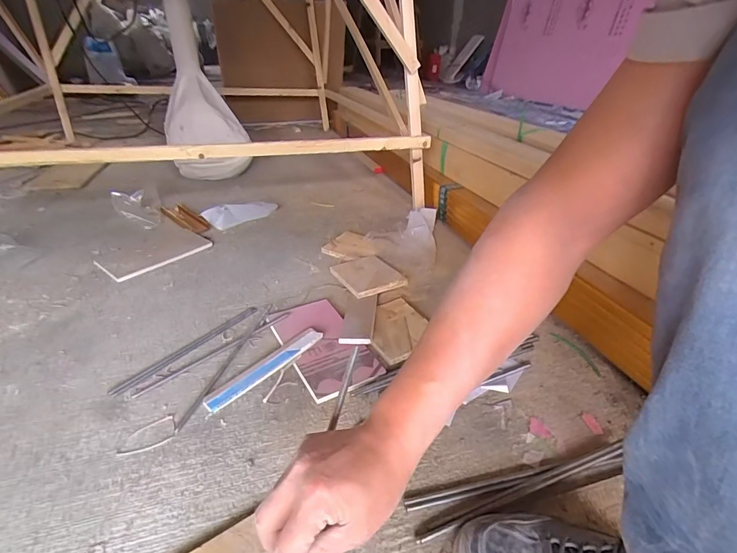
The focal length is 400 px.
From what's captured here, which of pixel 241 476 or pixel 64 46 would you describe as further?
pixel 64 46

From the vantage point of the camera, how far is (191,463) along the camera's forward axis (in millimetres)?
487

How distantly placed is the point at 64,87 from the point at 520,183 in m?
2.294

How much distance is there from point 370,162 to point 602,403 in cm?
117.4

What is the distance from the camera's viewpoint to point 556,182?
0.299 metres

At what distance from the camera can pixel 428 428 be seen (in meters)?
0.307

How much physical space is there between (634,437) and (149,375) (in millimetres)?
618

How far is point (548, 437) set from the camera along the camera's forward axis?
20.64 inches

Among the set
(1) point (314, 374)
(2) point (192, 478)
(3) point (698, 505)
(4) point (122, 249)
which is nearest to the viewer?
(3) point (698, 505)

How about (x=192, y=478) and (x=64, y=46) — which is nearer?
(x=192, y=478)

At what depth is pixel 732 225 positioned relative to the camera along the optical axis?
0.578ft

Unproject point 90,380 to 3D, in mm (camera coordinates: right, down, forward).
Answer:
(-419, 157, 607)

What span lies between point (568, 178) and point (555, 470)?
35.9 cm

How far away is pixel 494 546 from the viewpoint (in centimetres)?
36.8

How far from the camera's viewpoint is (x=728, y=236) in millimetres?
178

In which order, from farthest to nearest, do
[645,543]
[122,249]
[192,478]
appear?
[122,249], [192,478], [645,543]

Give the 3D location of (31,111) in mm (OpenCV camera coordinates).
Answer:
(-1725, -845, 2057)

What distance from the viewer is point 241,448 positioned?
1.658 ft

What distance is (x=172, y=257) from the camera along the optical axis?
939 millimetres

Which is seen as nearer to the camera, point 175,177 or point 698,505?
point 698,505

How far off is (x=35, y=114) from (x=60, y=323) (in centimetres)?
199.8

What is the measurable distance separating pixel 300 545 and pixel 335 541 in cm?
3.4

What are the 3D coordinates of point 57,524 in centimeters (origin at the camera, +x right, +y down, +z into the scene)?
(-32.9, 26.3, 42.6)
